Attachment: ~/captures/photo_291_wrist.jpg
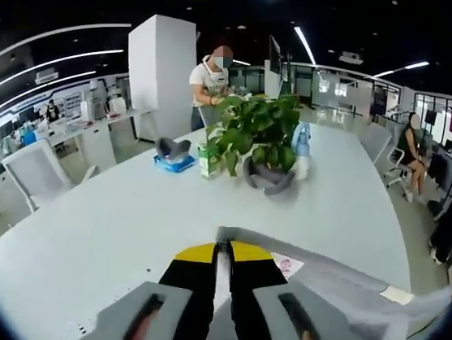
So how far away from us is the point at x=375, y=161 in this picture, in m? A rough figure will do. 0.7 m.
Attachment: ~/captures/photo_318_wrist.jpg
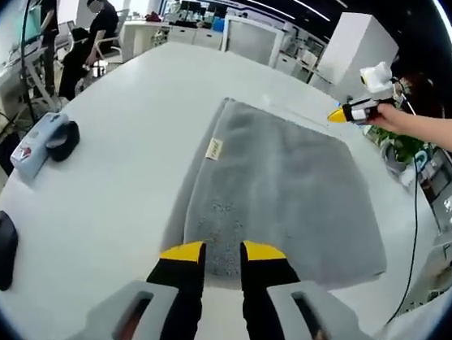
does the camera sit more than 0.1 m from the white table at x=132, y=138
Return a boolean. True
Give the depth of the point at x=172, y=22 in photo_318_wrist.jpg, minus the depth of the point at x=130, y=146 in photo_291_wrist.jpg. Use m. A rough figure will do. -1.4 m.
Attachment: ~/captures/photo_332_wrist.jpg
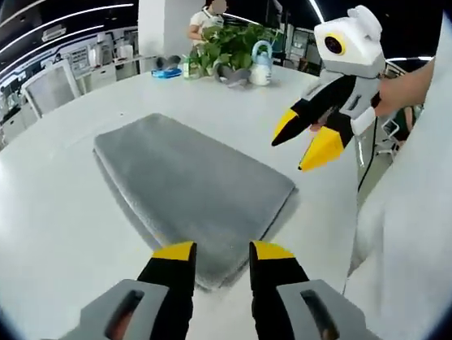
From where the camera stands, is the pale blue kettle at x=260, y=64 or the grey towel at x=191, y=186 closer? The grey towel.
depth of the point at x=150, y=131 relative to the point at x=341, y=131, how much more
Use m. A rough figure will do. 0.2 m.
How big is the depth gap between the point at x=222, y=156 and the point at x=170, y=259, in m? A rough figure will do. 0.2 m.
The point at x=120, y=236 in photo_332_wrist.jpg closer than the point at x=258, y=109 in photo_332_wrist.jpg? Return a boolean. True
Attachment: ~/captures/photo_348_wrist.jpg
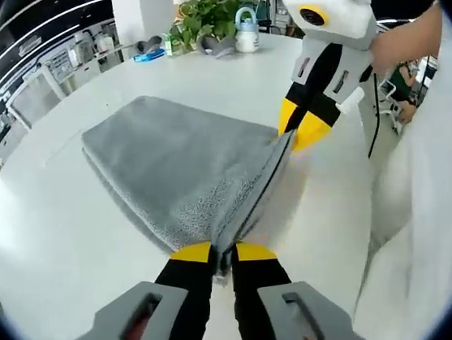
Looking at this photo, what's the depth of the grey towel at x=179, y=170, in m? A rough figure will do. 0.2 m.
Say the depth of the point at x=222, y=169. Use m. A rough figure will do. 0.2 m.
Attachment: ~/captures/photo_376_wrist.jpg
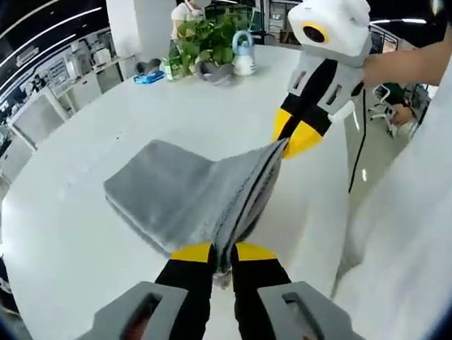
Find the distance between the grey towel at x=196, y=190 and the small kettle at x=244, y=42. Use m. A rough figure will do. 0.7 m.
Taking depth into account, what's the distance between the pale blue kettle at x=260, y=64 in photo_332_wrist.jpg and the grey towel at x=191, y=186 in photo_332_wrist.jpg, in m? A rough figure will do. 0.6 m.
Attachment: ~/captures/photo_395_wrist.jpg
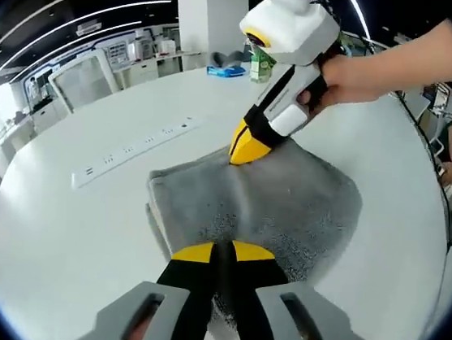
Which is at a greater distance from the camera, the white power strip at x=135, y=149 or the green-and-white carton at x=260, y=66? The green-and-white carton.
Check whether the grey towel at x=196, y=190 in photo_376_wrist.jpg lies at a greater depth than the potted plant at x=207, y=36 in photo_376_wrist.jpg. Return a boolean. False
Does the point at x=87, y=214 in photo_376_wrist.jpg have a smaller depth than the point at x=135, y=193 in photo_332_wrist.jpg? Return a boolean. False
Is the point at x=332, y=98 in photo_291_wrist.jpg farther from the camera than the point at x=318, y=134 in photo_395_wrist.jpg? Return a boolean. True
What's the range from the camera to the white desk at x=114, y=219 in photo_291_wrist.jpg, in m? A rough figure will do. 0.4 m.
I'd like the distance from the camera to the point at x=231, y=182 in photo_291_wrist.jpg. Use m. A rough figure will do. 0.6 m.
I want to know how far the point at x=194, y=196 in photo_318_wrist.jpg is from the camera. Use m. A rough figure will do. 0.2 m.
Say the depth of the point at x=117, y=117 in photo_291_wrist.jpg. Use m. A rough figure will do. 2.2 m.
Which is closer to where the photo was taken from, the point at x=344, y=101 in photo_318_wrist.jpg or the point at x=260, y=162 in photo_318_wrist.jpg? The point at x=260, y=162 in photo_318_wrist.jpg.
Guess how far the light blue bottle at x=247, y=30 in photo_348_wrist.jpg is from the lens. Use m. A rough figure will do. 0.5 m.
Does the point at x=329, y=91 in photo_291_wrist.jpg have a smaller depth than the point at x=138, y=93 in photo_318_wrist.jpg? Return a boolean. False
